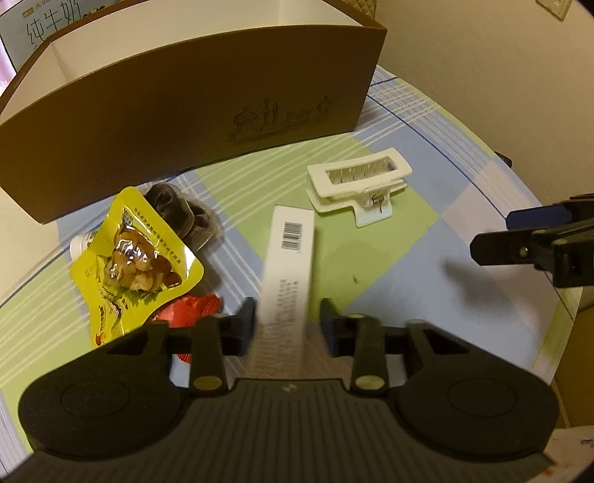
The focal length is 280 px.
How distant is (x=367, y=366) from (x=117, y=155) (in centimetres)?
21.4

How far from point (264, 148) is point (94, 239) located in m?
0.162

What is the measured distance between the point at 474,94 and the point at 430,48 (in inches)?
7.43

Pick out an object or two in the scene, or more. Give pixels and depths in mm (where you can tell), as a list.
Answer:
- yellow snack pouch (130, 260): 149 mm
- white hair clip (356, 182): 196 mm
- red packet (193, 312)
- barcode (292, 236): 158 mm
- dark wrapped snack (182, 212): 174 mm
- brown cardboard box (193, 86): 157 mm

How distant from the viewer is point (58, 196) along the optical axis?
0.177m

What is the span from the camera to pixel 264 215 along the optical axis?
0.212 m

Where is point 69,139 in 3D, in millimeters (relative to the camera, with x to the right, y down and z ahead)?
(-157, -69, 142)

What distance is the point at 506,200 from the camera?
23.7 cm

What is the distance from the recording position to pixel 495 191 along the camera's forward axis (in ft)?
0.792

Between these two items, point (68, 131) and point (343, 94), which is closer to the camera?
point (68, 131)

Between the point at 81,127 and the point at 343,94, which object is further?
the point at 343,94

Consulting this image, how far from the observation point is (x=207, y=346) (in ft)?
0.253

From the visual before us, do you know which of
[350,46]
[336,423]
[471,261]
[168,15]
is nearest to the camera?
[336,423]

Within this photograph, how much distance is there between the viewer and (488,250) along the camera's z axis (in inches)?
5.10

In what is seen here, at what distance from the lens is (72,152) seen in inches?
5.97

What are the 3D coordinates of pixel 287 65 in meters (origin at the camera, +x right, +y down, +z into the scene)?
(-0.001, -0.121, 0.169)

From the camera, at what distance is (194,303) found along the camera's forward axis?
15.7cm

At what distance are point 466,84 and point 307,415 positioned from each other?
884mm
